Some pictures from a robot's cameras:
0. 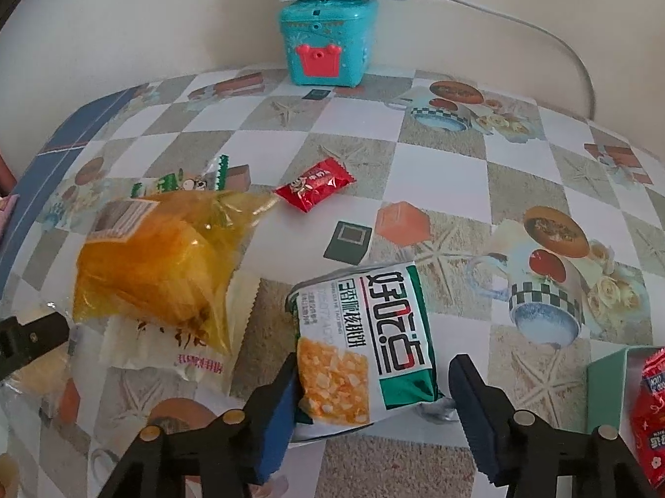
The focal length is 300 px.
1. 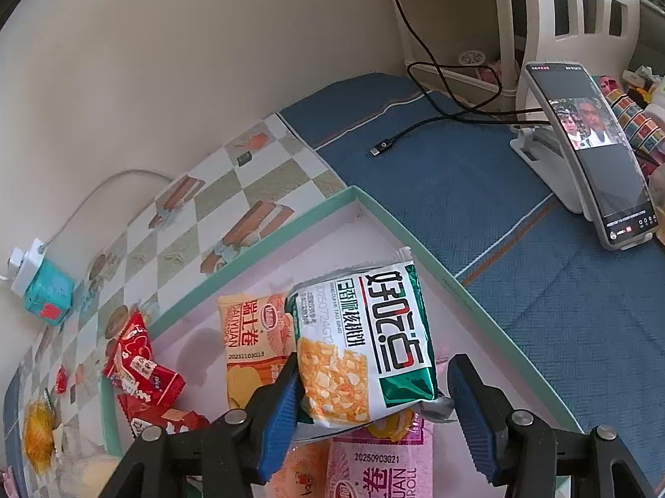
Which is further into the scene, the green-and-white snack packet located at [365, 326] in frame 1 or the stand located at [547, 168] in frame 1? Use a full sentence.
For the green-and-white snack packet located at [365, 326] in frame 1 versus the stand located at [547, 168] in frame 1, the deeper object is the stand.

